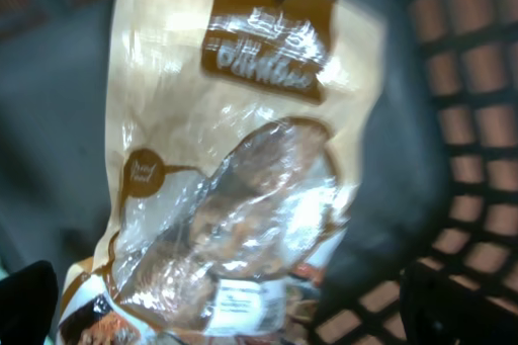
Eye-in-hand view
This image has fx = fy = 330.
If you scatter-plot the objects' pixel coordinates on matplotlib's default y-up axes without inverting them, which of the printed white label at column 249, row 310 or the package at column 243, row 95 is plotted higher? the printed white label
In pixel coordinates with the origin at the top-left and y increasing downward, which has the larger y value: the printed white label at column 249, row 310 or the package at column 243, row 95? the printed white label
